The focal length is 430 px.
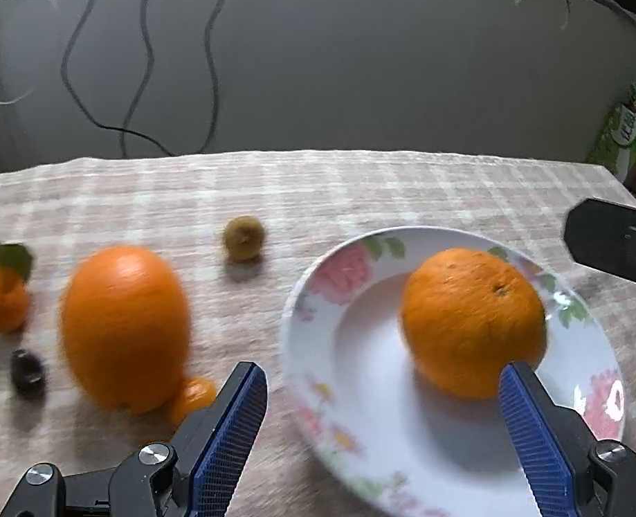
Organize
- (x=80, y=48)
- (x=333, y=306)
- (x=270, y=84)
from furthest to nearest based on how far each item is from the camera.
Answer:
(x=270, y=84) → (x=80, y=48) → (x=333, y=306)

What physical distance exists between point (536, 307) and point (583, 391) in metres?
0.06

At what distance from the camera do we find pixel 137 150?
1.915ft

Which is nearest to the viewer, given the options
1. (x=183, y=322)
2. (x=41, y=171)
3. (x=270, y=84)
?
(x=183, y=322)

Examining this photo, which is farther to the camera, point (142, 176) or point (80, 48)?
point (80, 48)

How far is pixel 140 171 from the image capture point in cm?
31.5

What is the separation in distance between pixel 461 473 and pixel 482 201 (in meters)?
0.24

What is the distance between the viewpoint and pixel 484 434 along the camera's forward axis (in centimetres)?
18.6

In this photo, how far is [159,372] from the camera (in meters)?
0.16

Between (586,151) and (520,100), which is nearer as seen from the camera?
(520,100)

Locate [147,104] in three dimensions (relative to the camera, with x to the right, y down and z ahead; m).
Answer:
(-0.247, -0.214, 0.543)

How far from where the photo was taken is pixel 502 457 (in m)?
0.17

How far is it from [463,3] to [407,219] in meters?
0.45

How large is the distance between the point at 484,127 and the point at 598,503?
764 mm

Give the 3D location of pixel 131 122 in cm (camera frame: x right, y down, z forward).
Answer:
(-27.4, -19.1, 55.1)

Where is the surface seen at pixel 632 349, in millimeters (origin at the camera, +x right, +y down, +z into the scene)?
(217, 66, 234)

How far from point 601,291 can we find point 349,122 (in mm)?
482

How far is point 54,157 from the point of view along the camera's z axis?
55.3cm

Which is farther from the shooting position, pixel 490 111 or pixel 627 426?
pixel 490 111

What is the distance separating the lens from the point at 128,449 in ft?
0.56

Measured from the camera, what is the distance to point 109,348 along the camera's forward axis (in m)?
0.15

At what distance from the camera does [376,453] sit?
0.16m

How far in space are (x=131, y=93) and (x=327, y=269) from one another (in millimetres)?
464
